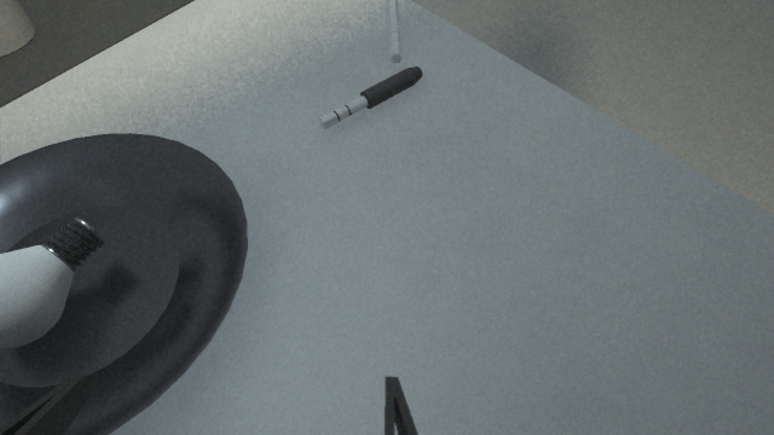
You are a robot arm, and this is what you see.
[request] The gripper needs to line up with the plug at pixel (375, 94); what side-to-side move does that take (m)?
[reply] right by 0.037 metres
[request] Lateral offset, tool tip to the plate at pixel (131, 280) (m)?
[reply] left by 0.068 metres
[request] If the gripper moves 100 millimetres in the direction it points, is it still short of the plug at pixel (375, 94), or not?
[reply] yes
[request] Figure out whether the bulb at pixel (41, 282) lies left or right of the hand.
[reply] left
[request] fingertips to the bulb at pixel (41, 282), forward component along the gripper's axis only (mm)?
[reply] 50 millimetres
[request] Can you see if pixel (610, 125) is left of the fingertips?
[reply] no
